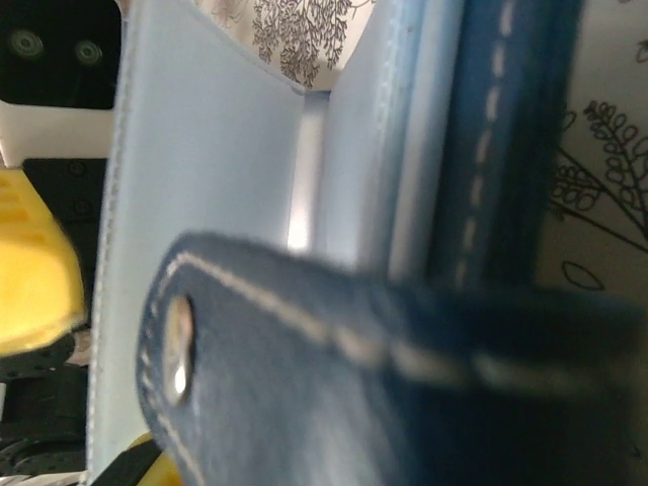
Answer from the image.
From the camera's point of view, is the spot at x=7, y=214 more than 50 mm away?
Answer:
Yes.
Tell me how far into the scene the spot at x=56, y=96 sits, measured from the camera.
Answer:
That's 143 mm.
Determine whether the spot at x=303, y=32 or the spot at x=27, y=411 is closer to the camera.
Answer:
The spot at x=303, y=32, by the look of it.
